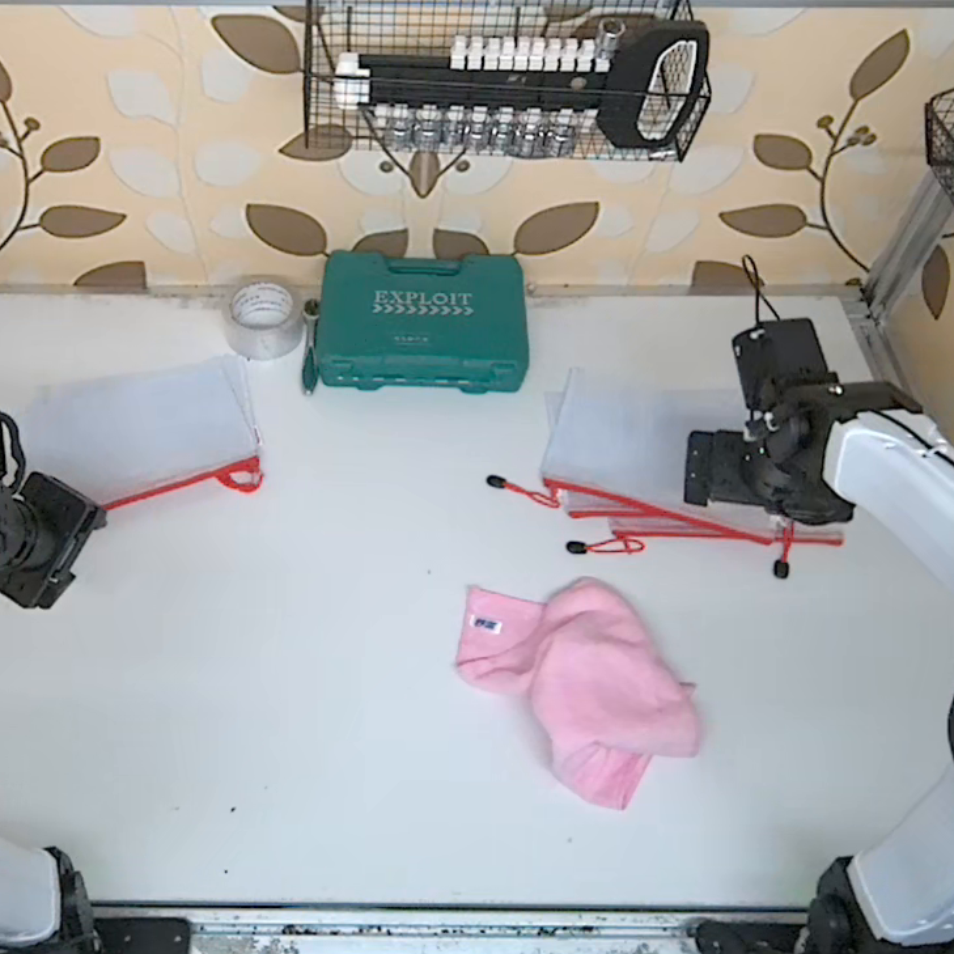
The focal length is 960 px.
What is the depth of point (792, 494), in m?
0.791
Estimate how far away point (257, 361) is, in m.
1.159
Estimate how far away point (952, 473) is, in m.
0.578
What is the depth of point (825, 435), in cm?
65.3
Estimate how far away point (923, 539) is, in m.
0.571
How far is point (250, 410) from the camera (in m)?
1.106
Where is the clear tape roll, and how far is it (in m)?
(265, 319), 1.192 m
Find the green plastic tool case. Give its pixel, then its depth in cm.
(457, 323), 114.9 cm
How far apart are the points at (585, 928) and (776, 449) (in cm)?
42.2
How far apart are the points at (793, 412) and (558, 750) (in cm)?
35.0
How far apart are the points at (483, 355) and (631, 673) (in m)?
0.388
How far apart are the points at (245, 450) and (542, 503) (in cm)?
32.7
